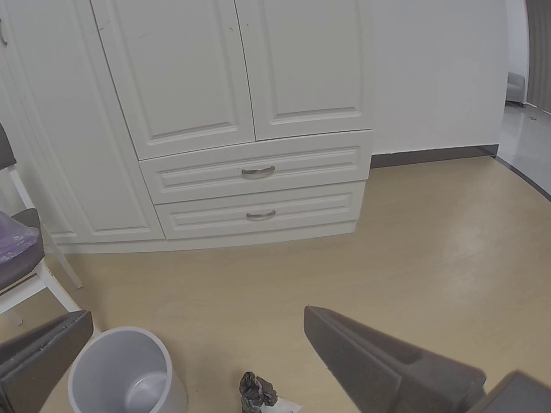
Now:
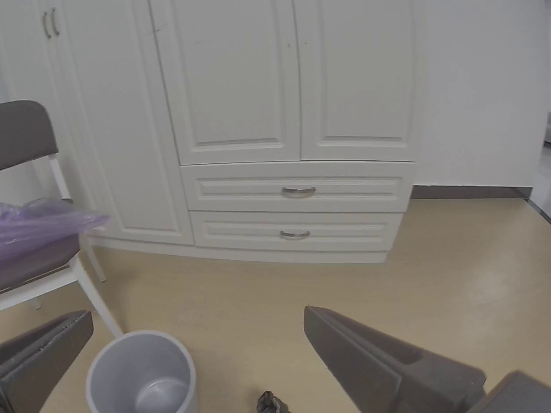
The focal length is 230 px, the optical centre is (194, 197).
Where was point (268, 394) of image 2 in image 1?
[249, 374]
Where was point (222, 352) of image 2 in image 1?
[203, 340]
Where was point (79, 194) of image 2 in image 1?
[44, 202]
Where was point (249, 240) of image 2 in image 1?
[217, 227]
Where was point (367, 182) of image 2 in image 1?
[325, 155]
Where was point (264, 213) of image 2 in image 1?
[228, 198]
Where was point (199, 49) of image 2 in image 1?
[143, 43]
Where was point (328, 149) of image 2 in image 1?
[281, 127]
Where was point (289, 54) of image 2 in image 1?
[232, 38]
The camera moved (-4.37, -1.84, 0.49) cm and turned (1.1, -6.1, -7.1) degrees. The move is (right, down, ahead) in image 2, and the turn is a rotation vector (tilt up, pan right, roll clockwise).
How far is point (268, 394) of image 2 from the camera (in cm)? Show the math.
In image 1: (249, 374)
Lens distortion: too large to triangulate
Depth ≈ 37.1 cm
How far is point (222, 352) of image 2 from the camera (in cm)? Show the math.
In image 1: (203, 340)
Lens distortion: too large to triangulate
Depth ≈ 61.7 cm
